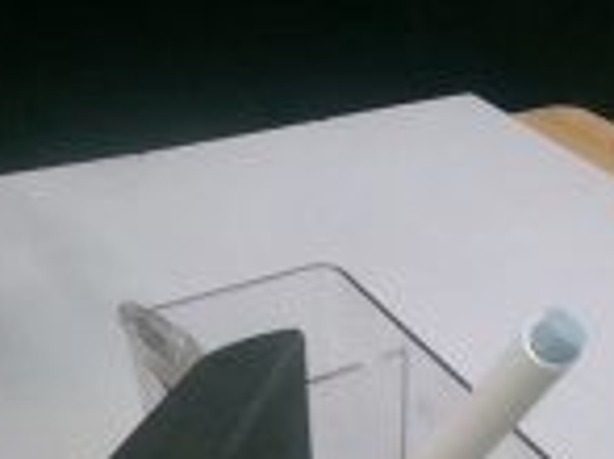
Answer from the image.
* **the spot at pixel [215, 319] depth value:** 10 inches
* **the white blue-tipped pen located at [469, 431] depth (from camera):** 8 inches
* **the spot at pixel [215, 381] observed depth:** 3 inches
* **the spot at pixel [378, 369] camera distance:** 9 inches
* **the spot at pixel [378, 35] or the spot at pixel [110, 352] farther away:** the spot at pixel [378, 35]
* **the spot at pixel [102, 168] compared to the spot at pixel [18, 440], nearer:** the spot at pixel [18, 440]
